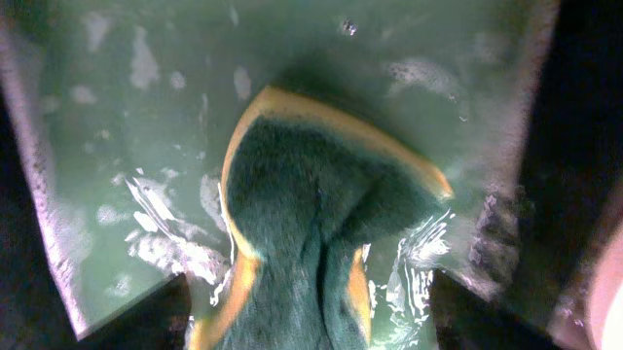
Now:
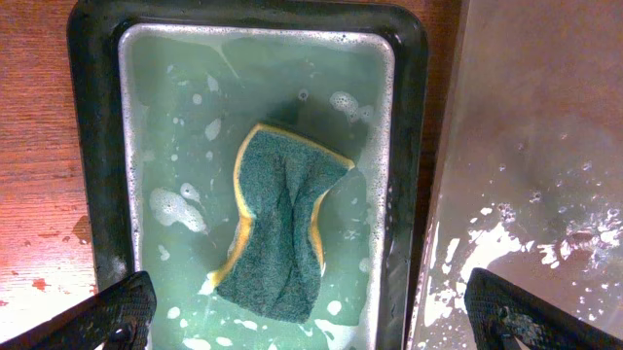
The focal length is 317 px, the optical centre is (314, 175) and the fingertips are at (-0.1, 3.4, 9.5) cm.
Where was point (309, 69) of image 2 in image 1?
out of view
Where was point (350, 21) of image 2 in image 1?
out of view
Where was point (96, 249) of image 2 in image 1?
out of view
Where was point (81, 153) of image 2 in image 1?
out of view
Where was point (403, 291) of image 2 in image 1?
out of view
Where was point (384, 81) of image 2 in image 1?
[538, 11]
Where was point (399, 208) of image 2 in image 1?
[534, 247]
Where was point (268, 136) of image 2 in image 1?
[281, 130]
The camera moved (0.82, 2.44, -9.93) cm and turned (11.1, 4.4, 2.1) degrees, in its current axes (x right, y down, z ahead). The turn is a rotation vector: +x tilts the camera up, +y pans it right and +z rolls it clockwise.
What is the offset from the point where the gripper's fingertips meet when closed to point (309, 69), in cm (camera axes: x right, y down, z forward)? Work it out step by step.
Match in image 1: out of view, so can't triangulate
Depth ≈ 20.4 cm
Right of the camera = (x − centre x) × depth ÷ focal length = (309 − 314) × 20.4 ÷ 317 = -0.3 cm
Down from the camera = (y − centre y) × depth ÷ focal length = (69 − 175) × 20.4 ÷ 317 = -6.8 cm
Offset = (right, down, depth) − fingertips = (-0.3, -6.8, 20.4) − (-0.1, 3.4, 9.5) = (-0.2, -10.2, 10.9) cm
Is that point where the fingertips would close? no
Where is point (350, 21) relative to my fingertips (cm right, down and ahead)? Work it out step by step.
Match in image 1: out of view, so can't triangulate
Depth ≈ 18.7 cm
Right of the camera = (x − centre x) × depth ÷ focal length = (350 − 314) × 18.7 ÷ 317 = 2.1 cm
Down from the camera = (y − centre y) × depth ÷ focal length = (21 − 175) × 18.7 ÷ 317 = -9.1 cm
Offset = (right, down, depth) − fingertips = (2.1, -9.1, 18.7) − (-0.1, 3.4, 9.5) = (2.2, -12.5, 9.2) cm
Is that point where the fingertips would close? no
